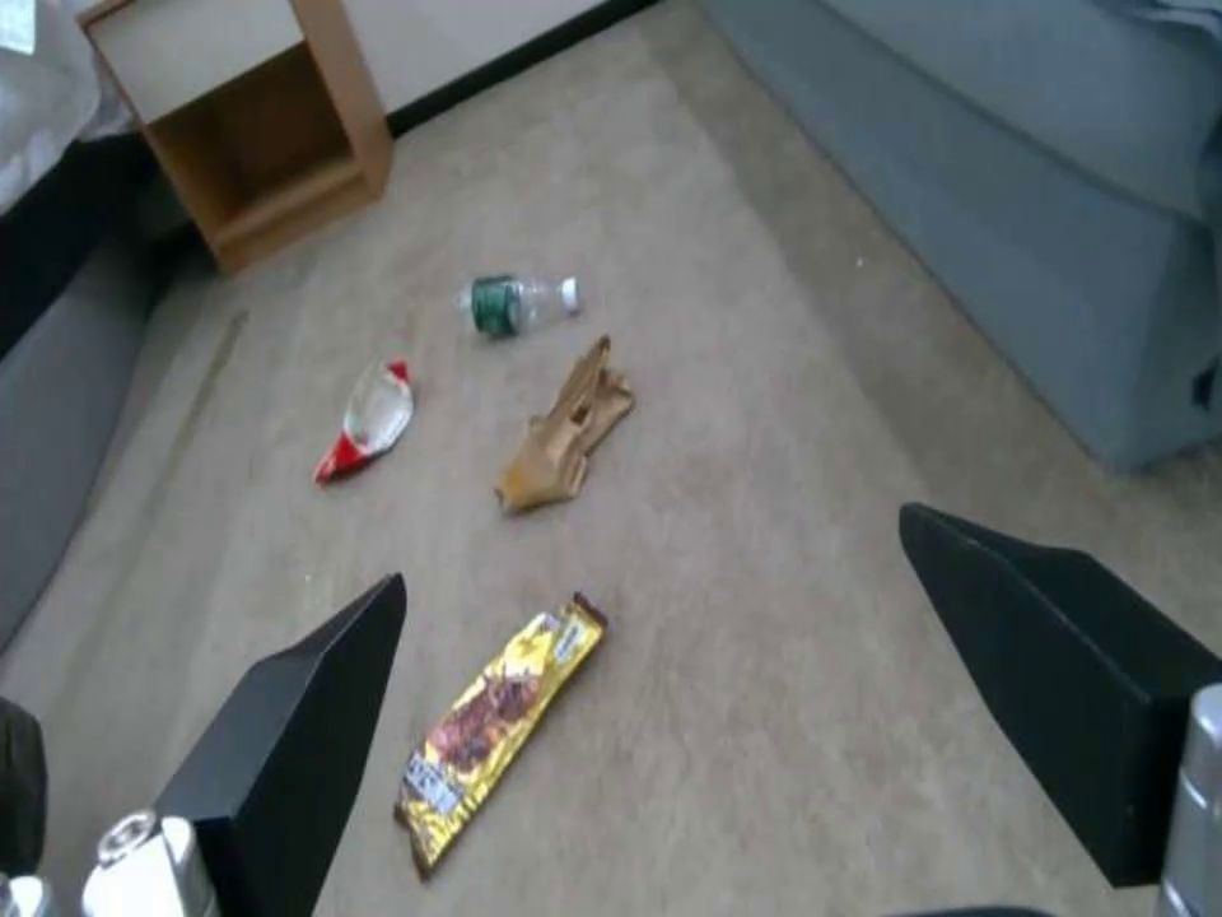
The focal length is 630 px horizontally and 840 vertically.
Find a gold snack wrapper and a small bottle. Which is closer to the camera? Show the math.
Gold snack wrapper: pixel (469, 749), depth ≈ 50.6 cm
Small bottle: pixel (507, 307), depth ≈ 84.2 cm
Depths: 50.6 < 84.2
Closer: gold snack wrapper
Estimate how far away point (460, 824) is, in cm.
47.4
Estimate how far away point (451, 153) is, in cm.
142.2
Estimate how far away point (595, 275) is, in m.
0.903
